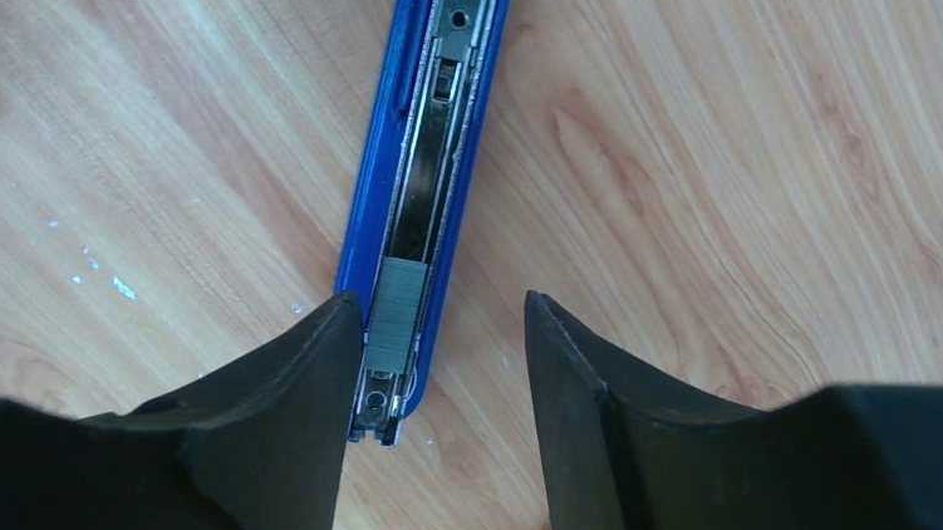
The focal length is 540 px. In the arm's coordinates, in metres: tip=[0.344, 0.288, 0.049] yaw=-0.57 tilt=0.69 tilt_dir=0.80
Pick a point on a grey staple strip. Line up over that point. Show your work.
Grey staple strip: at (399, 281)
Spot straight below the gripper: (421, 302)
Offset right in the picture ~ -0.006 m
Offset up in the picture ~ 0.006 m
Picture right, in the arm's axes = (cos(yaw), sin(yaw)) = (cos(-0.57), sin(-0.57)) = (0.842, -0.540)
Picture up, in the arm's axes = (-sin(yaw), cos(yaw)) = (0.540, 0.842)
Move = offset right * picture right + offset up * picture up = -0.006 * (0.842, -0.540) + 0.006 * (0.540, 0.842) = (-0.002, 0.008) m
New position = tip + move = (0.344, 0.288) + (-0.002, 0.008) = (0.342, 0.296) m
Distance to move = sqrt((-0.002)**2 + 0.008**2) = 0.008 m
Lined up before moving (within 0.02 m)? 0.008 < 0.02, so yes
